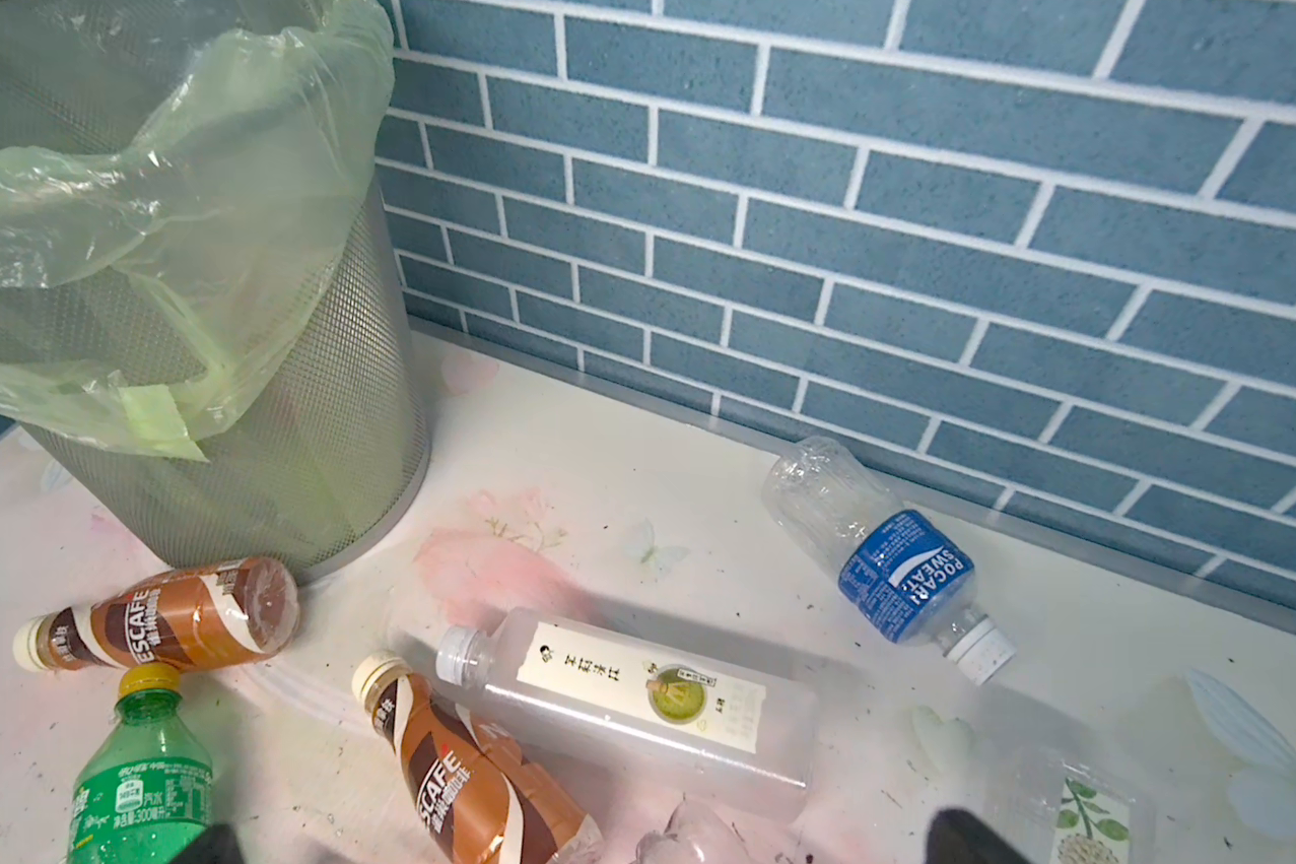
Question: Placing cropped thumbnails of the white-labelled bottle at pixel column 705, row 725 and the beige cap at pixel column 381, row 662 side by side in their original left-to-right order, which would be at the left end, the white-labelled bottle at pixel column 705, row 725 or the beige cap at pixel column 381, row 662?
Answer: The beige cap

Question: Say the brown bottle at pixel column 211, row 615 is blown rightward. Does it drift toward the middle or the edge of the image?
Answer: The middle

